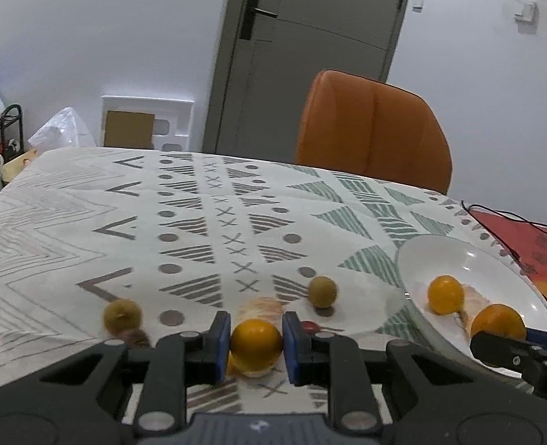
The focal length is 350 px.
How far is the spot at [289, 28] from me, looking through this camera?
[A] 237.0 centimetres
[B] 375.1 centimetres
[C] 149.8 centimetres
[C]
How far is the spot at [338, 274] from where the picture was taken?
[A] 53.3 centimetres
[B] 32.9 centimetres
[B]
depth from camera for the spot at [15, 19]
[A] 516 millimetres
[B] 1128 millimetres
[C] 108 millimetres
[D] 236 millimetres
[B]
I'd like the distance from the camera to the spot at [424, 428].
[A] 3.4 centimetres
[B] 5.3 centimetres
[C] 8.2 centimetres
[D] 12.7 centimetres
[B]
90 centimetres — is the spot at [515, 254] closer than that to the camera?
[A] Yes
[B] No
[A]
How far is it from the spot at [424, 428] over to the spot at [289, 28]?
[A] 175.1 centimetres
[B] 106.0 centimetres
[A]
